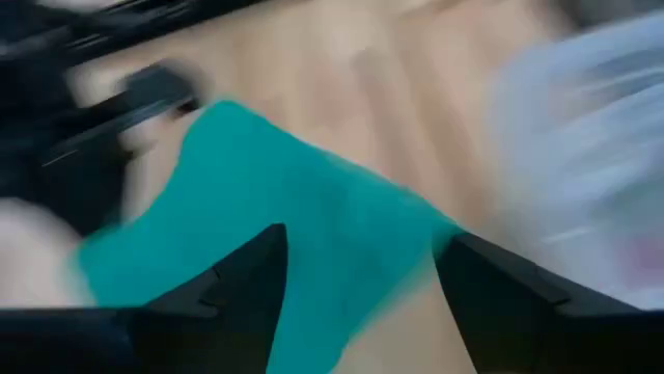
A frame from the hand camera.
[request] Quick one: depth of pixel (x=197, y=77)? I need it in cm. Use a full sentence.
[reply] Measured from the camera, pixel (x=197, y=77) is 41.7 centimetres away.
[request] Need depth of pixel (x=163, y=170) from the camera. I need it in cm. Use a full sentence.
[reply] From the lens, pixel (x=163, y=170) is about 36.5 centimetres away.
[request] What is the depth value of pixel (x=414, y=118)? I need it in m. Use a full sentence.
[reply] The distance between the lens and pixel (x=414, y=118) is 0.329 metres.
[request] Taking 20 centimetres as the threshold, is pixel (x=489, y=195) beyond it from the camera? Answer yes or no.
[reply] Yes
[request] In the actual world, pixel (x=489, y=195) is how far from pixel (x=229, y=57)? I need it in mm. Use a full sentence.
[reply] Taking depth into account, pixel (x=489, y=195) and pixel (x=229, y=57) are 341 millimetres apart.
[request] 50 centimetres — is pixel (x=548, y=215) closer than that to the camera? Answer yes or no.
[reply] Yes
